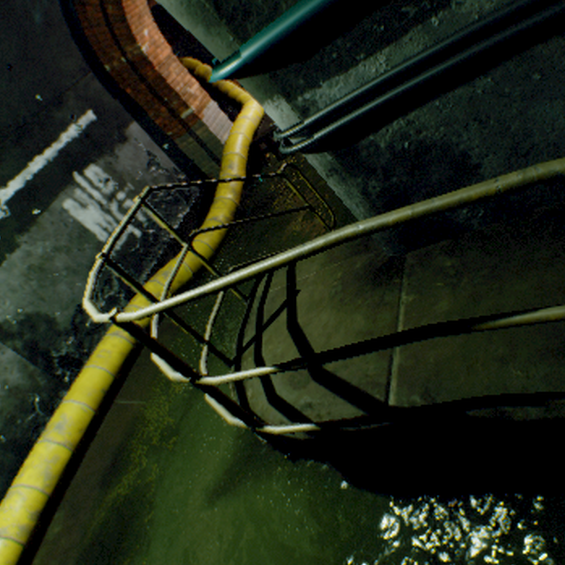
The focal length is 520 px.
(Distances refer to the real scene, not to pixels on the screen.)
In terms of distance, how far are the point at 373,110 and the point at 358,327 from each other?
134cm

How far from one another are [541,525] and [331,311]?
173cm

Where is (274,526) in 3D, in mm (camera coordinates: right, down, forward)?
(-38, 1813, 4041)

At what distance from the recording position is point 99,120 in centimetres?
805

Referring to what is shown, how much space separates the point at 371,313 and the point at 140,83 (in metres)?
6.86

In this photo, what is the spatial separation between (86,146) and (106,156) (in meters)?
0.32

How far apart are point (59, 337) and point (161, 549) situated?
3.01 m

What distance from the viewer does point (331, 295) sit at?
147 inches

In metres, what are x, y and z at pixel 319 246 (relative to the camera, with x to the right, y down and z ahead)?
(0.12, -0.12, 1.61)

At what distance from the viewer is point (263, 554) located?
395 centimetres

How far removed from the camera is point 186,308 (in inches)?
290

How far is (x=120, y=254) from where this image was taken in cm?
767

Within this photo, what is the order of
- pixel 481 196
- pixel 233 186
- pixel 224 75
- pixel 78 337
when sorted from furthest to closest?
1. pixel 233 186
2. pixel 78 337
3. pixel 224 75
4. pixel 481 196

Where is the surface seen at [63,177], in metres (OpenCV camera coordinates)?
(-2.95, -1.47, 7.31)

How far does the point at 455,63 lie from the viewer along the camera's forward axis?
2312 mm

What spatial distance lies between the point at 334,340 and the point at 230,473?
2101 millimetres

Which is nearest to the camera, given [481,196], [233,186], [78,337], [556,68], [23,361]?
[481,196]

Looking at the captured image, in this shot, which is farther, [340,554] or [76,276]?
[76,276]

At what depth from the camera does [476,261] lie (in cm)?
293

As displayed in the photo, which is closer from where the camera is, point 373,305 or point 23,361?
point 373,305

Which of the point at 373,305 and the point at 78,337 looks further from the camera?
the point at 78,337

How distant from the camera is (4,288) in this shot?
6.31 meters

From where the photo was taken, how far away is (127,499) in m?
5.35
